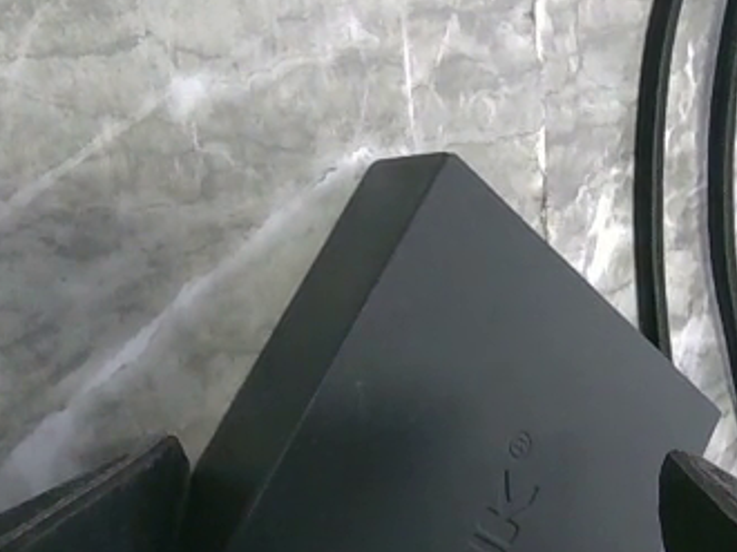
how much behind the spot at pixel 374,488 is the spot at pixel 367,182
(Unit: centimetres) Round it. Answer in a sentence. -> The depth of the spot at pixel 367,182 exceeds that of the spot at pixel 374,488 by 2 centimetres.
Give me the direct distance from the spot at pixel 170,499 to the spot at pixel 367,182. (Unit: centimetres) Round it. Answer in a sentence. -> Between the spot at pixel 170,499 and the spot at pixel 367,182, the distance is 7 centimetres.
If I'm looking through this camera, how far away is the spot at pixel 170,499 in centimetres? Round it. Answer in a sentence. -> The spot at pixel 170,499 appears at a camera distance of 15 centimetres.
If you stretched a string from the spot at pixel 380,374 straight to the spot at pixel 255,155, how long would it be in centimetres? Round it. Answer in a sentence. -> From the spot at pixel 380,374 to the spot at pixel 255,155 it is 5 centimetres.
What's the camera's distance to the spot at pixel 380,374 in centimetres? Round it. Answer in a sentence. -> Along the camera's viewing axis, the spot at pixel 380,374 is 15 centimetres out.
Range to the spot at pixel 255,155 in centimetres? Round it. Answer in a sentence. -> From the viewpoint of this photo, the spot at pixel 255,155 is 16 centimetres away.
